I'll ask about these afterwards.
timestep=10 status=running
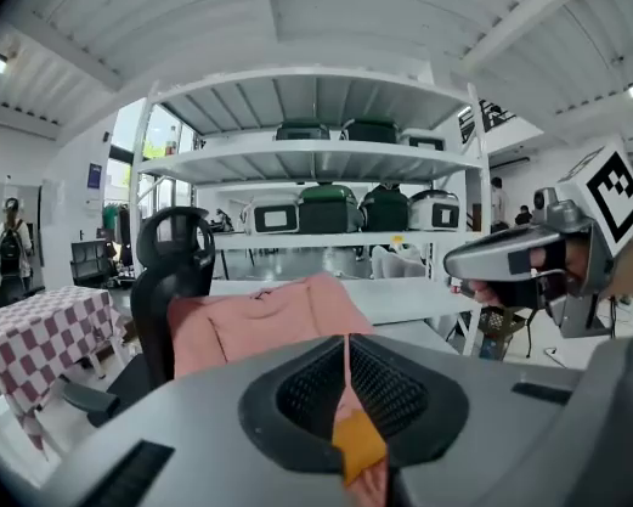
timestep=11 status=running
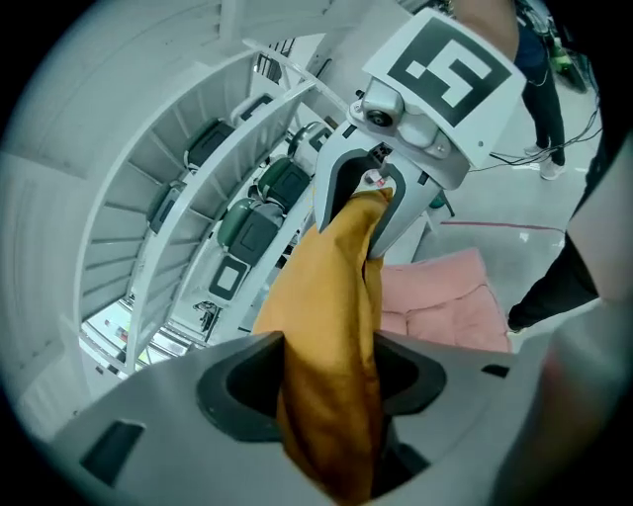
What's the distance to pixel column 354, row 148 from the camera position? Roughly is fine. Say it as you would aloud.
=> One hundred twelve millimetres.
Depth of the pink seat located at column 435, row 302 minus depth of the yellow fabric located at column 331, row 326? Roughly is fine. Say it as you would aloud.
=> Three hundred eighty-five millimetres.
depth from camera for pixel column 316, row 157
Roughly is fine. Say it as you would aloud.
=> Eight hundred five millimetres.
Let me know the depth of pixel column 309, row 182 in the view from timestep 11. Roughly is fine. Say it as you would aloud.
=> Eight hundred eighty-one millimetres.
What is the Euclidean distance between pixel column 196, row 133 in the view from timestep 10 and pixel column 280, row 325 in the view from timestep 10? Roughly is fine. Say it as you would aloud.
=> One thousand five hundred seventy-four millimetres.
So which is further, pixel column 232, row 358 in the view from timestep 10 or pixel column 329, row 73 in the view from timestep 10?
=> Pixel column 329, row 73 in the view from timestep 10.
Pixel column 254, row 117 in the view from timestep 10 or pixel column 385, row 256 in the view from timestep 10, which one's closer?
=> Pixel column 254, row 117 in the view from timestep 10.
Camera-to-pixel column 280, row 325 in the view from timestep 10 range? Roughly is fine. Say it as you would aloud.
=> Six hundred forty millimetres.
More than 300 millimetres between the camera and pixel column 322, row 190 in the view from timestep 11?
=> Nope.
